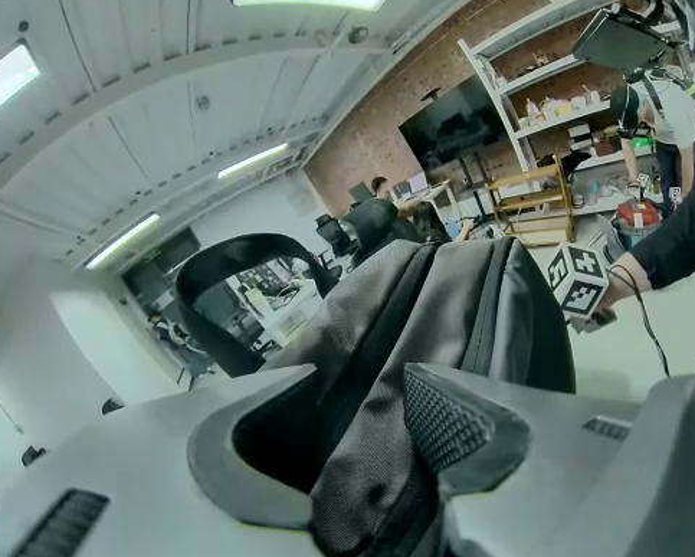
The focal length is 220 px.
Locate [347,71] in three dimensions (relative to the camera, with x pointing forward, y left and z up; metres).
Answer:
(2.478, 0.044, 3.109)

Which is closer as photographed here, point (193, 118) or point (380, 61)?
point (193, 118)

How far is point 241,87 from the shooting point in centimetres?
177.7

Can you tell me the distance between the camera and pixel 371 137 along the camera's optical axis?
10.852ft

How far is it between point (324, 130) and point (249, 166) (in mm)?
1668

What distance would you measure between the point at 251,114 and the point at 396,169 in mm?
2415

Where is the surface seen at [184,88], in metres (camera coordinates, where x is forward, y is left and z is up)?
(1.319, 1.530, 1.694)

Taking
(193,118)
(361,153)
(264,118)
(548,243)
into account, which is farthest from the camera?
(361,153)

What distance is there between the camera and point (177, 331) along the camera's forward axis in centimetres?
374.5

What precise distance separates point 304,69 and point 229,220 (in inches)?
128.99

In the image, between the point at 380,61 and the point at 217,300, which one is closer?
the point at 380,61

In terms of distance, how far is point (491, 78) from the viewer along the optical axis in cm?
135.5

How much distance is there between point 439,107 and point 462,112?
280 millimetres

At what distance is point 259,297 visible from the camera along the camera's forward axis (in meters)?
1.711

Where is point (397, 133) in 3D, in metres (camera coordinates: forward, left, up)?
(2.925, -0.770, 2.267)

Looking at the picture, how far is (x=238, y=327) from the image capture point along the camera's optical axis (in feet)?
9.445

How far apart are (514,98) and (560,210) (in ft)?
4.424

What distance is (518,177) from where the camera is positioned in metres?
1.509

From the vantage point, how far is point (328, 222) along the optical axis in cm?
391.5

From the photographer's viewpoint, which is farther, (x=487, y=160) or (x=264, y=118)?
(x=264, y=118)

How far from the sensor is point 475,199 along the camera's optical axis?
8.731ft

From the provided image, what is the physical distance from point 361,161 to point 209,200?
321.2 centimetres

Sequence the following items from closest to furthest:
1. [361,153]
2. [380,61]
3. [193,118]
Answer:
[193,118] < [380,61] < [361,153]
